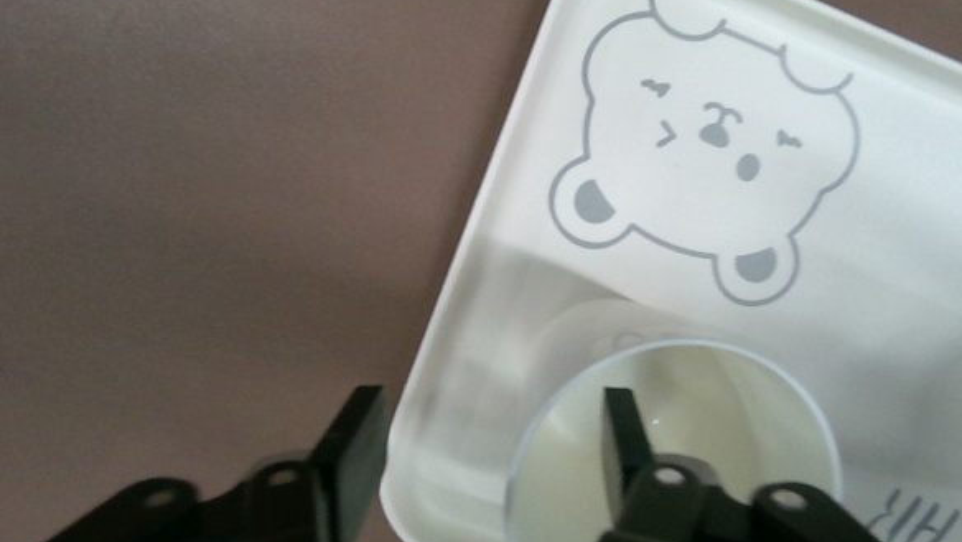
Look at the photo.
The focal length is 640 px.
how much do we shift the wrist sideways to center the fingers on the tray near 826,191
A rough figure will do.
Right: 0.11 m.
Quick check: fingertips to the tray near 826,191, along the approach axis, how far? A rough figure will do.
About 0.07 m.
